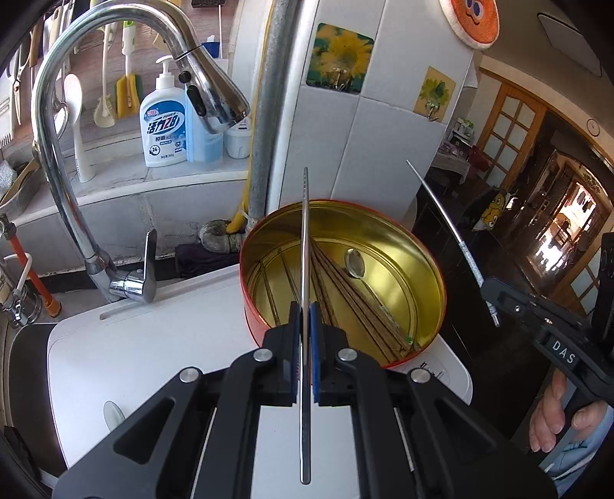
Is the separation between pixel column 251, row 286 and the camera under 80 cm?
Yes
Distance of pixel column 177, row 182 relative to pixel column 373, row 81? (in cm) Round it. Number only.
32
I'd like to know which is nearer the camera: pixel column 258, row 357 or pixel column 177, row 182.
pixel column 258, row 357
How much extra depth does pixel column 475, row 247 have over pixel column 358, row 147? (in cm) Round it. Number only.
157
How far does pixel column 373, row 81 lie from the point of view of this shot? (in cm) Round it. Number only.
24
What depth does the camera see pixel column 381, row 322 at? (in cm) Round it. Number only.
32
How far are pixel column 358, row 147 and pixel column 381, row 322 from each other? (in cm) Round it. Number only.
26
